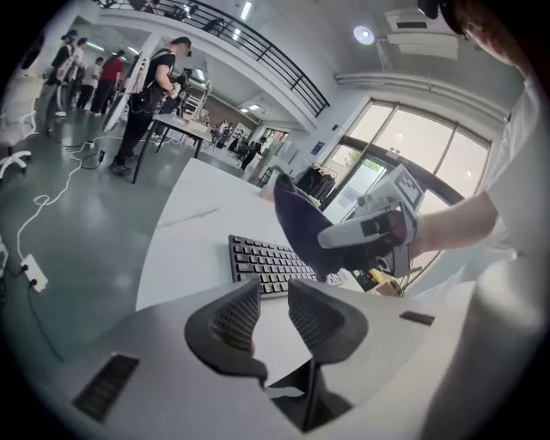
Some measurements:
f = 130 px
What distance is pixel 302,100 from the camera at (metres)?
Close to 3.183 metres.

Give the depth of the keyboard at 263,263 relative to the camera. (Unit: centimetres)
24.0 centimetres or so.

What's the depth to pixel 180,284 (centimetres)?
Somewhere near 13.9 centimetres.

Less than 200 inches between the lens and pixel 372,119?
Yes

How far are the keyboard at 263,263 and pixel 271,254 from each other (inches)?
Looks like 1.4 inches.

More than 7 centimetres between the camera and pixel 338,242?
Yes

